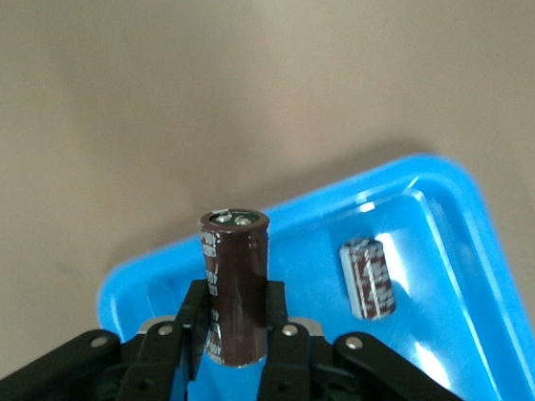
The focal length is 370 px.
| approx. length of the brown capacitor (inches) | 2.5 |
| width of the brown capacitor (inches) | 0.9 |
